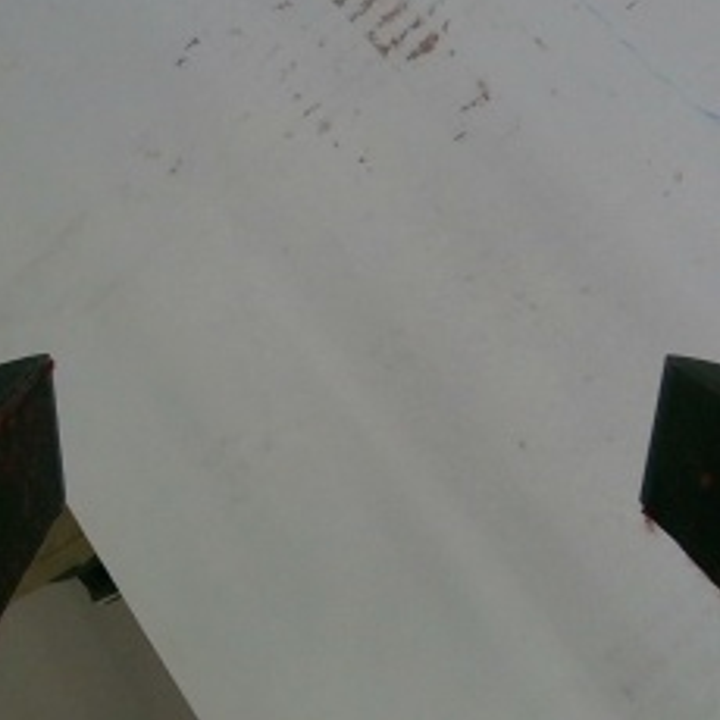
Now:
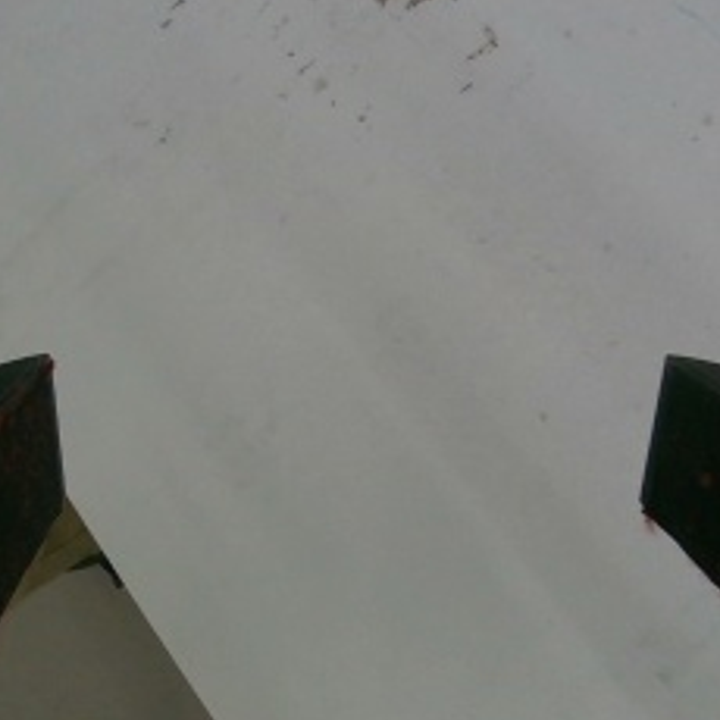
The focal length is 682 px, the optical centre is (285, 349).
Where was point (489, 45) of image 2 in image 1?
[482, 98]
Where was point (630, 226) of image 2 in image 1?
[607, 271]
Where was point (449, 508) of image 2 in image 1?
[432, 528]
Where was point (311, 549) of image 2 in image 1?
[301, 563]
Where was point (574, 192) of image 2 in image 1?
[556, 237]
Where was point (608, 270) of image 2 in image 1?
[586, 310]
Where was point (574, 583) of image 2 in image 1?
[547, 602]
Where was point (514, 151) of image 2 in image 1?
[503, 197]
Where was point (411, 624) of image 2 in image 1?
[394, 637]
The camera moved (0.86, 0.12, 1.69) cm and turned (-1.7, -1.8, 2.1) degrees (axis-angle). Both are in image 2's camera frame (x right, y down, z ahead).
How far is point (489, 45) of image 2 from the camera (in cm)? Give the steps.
Match in image 1: (482, 98)
Lens distortion: small
With the camera's turn undone = (482, 98) rotated by (1.7, 1.8, -2.1) degrees = (498, 65)
Shift in y = 65 - 45 = 20 px
Pixels from centre = 65 - 349 = -284 px
Depth = (focal length · move down - pixels from centre · move ahead) / shift = (682 · 0.12 - (-284) · 1.69) / 20 = (81.84 - (-479.96)) / 20 = 561.8 / 20 = 28.1 cm
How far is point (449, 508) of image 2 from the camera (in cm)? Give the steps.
Match in image 1: (432, 528)
Lens distortion: small
With the camera's turn undone = (432, 528) rotated by (1.7, 1.8, -2.1) degrees = (460, 502)
Shift in x = 460 - 449 = 11 px
Pixels from centre = 460 - 285 = 175 px
Depth = (focal length · move right - pixels from centre · move ahead) / shift = (682 · 0.86 - 175 · 1.69) / 11 = (586.52 - 295.75) / 11 = 290.77 / 11 = 26.4 cm
